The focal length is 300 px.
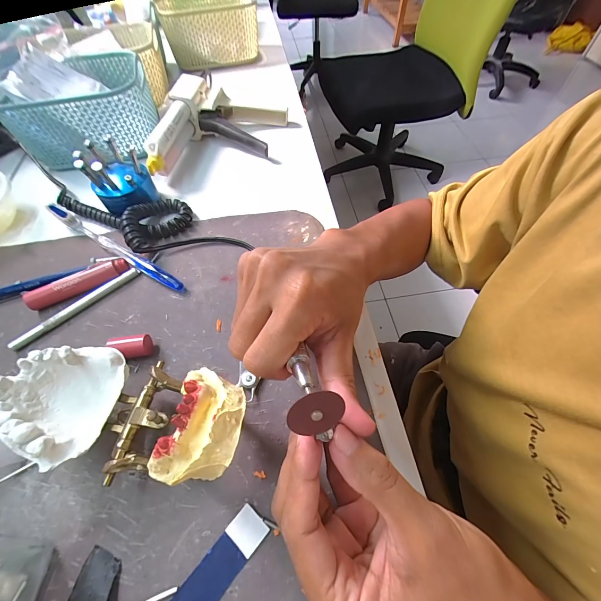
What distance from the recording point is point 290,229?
323mm

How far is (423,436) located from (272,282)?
364mm

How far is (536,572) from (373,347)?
191mm

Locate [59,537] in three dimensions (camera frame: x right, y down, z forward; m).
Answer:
(-0.149, 0.147, 0.186)

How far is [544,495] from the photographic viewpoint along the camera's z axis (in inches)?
7.82

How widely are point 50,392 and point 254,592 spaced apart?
17.4 cm

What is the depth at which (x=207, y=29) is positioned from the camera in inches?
19.45

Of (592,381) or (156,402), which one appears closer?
(592,381)

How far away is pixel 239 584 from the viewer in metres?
0.172

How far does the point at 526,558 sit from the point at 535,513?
0.146 ft

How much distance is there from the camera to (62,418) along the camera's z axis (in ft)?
0.617

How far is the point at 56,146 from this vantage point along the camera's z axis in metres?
0.358

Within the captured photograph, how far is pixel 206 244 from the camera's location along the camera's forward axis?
0.311 meters

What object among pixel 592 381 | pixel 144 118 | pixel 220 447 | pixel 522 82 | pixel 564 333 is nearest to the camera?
pixel 220 447

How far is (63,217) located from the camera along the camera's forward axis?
0.314 m

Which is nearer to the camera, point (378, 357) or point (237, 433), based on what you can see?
point (237, 433)

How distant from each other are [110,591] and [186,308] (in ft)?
0.617

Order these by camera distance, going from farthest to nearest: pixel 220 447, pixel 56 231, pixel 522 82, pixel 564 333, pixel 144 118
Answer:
pixel 522 82 > pixel 144 118 > pixel 56 231 > pixel 564 333 > pixel 220 447

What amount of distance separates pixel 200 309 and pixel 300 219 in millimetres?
145

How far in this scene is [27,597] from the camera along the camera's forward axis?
0.549 feet

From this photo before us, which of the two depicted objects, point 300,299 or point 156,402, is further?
point 156,402

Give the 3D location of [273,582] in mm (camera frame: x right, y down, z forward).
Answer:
(-16, 163, 173)

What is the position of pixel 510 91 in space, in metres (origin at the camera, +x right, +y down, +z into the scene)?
(1.254, -1.251, 1.786)
